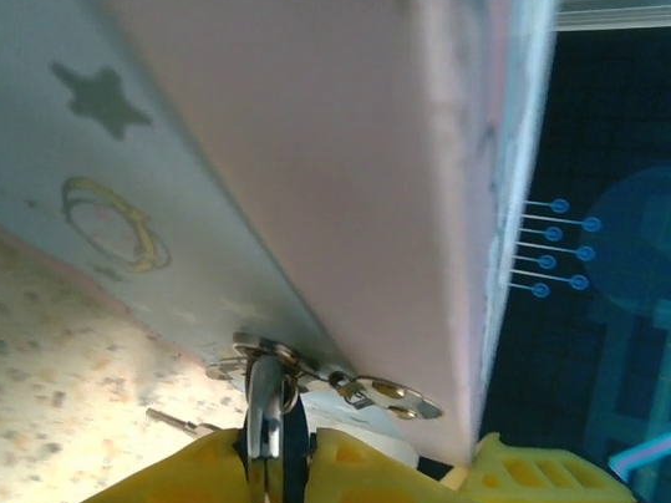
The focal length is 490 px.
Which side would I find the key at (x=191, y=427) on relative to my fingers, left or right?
left
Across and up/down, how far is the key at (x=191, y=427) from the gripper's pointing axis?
left 1.1 inches, down 1.5 inches
